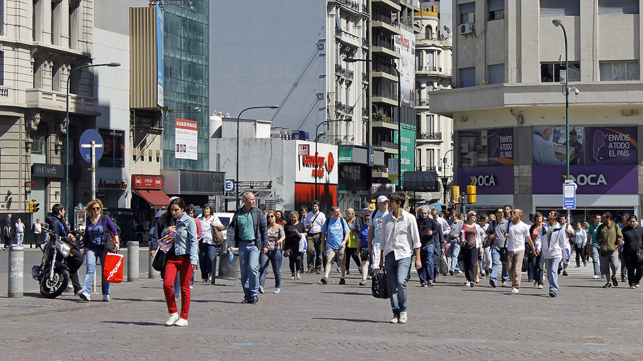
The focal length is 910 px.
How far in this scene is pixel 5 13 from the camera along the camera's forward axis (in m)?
48.1

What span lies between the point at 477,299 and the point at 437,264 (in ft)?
15.7

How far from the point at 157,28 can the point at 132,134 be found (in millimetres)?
6901

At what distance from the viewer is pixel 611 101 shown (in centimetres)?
4134

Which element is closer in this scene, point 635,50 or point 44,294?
point 44,294

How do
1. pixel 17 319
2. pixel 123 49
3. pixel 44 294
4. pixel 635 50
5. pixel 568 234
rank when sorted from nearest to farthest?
pixel 17 319, pixel 44 294, pixel 568 234, pixel 635 50, pixel 123 49

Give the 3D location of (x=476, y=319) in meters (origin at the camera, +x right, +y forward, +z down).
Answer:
(2.25, 13.30, 2.03)

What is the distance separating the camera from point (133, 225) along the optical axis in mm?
53938

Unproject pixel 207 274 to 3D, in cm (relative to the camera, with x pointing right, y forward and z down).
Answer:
(-259, 2073, 214)

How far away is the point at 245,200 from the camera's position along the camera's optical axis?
1545 centimetres

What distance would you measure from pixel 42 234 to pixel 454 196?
21.2 m

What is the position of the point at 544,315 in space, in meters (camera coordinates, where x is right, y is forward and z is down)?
(3.46, 14.20, 2.09)

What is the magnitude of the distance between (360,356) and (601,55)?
3553 centimetres

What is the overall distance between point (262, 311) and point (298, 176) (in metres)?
59.8

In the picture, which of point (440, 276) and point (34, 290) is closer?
point (34, 290)

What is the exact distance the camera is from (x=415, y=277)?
2386 centimetres

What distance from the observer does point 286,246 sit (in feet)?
75.2

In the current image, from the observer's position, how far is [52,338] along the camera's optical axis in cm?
1077

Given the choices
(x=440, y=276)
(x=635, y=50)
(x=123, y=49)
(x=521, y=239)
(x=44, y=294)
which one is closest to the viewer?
(x=44, y=294)

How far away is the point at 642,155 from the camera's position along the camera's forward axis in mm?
42531

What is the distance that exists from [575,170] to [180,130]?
29.4 m

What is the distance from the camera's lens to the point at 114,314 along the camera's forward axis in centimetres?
1362

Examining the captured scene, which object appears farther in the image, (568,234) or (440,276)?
(568,234)
